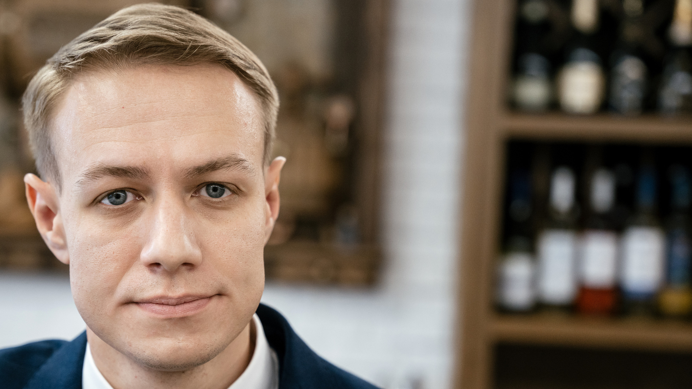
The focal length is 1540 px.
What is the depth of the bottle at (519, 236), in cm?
314.0
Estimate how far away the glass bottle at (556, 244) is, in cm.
313.0
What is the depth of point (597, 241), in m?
3.082
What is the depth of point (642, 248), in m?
3.071
